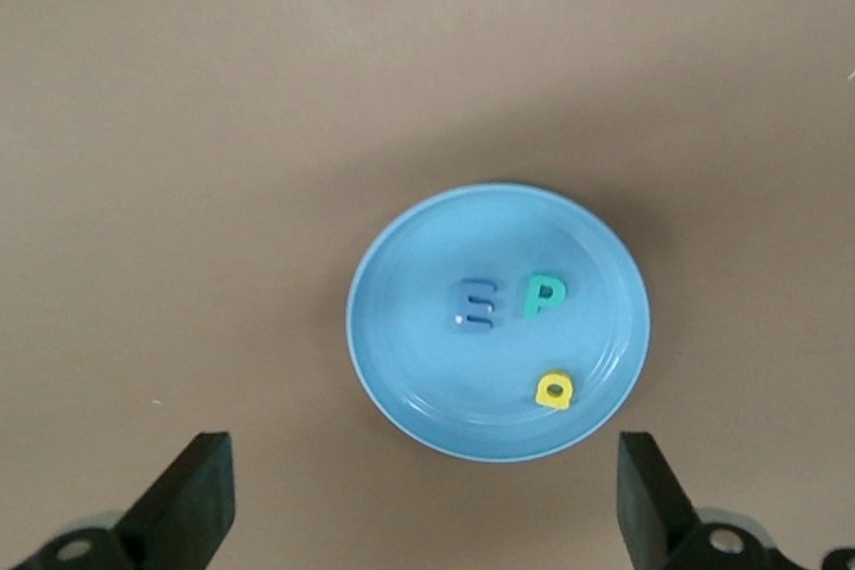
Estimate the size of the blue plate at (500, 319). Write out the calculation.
Real size ≈ 19.6 cm
Edge pixels: (348, 322), (648, 322)
Size in the image = 648 − 348 = 300 px
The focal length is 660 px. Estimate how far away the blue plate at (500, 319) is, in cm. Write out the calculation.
Depth = focal length × real size / size in the image = 660 × 19.6 / 300 = 43.1 cm
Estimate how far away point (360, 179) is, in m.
0.432
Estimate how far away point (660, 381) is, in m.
0.462
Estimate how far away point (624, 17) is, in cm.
40.5
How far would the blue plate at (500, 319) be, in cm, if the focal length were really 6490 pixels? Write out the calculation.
Depth = focal length × real size / size in the image = 6490 × 19.6 / 300 = 424.0 cm
